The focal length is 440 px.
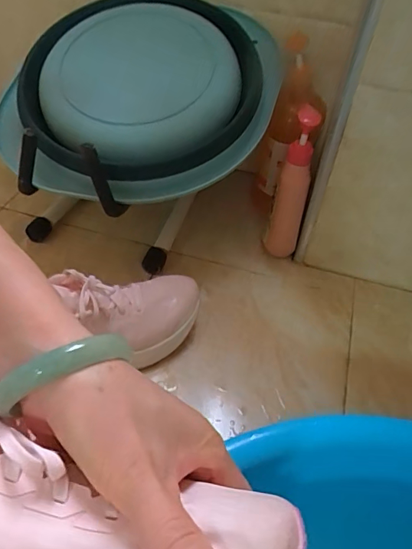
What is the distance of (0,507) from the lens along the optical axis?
0.571 feet

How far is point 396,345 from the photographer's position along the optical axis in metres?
0.594

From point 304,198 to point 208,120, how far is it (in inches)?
6.91

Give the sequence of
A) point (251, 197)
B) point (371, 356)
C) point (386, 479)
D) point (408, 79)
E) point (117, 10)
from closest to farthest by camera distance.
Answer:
point (386, 479) → point (408, 79) → point (371, 356) → point (117, 10) → point (251, 197)

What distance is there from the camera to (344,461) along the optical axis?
1.076 feet

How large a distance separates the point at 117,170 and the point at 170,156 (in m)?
0.069

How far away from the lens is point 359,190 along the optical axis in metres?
0.594

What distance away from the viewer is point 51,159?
56.7 centimetres

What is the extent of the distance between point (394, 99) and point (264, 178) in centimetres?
27.2

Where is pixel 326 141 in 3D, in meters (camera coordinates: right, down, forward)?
(0.153, -0.168, 0.552)

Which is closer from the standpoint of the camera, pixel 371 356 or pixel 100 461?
pixel 100 461

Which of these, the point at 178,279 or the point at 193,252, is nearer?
the point at 178,279

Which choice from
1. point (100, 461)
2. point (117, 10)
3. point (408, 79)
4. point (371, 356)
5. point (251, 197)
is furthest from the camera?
point (251, 197)

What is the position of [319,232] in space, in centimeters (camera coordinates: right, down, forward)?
(17.2, -6.4, 65.9)

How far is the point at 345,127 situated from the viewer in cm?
53.2

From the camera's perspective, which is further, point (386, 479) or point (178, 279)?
point (178, 279)

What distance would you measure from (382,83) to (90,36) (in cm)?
41.0

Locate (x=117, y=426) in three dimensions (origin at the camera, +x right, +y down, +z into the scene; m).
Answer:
(-0.037, 0.063, 0.180)

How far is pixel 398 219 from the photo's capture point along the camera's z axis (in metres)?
0.615

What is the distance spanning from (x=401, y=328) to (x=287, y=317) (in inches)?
6.29

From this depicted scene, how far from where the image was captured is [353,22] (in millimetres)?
652

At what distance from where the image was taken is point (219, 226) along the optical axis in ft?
2.460

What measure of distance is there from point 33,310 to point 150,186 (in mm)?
379
